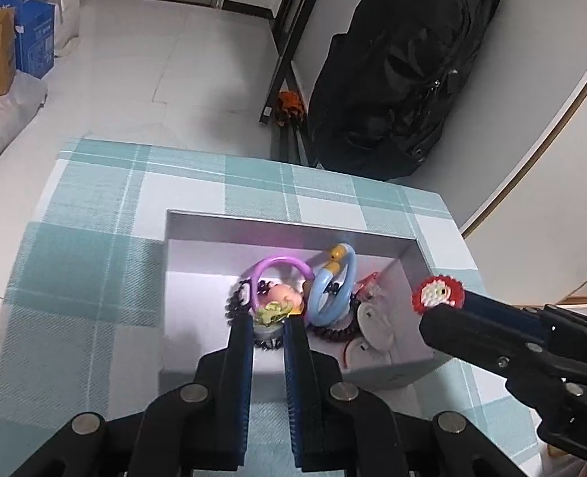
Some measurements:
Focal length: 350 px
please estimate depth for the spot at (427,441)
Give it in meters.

0.067 meters.

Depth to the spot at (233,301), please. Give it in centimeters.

23.1 centimeters.

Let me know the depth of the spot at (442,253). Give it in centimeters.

36.2 centimeters.

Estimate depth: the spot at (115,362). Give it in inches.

7.2 inches.

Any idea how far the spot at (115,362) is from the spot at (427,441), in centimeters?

18.2 centimeters.

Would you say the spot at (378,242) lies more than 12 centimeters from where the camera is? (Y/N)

Y.

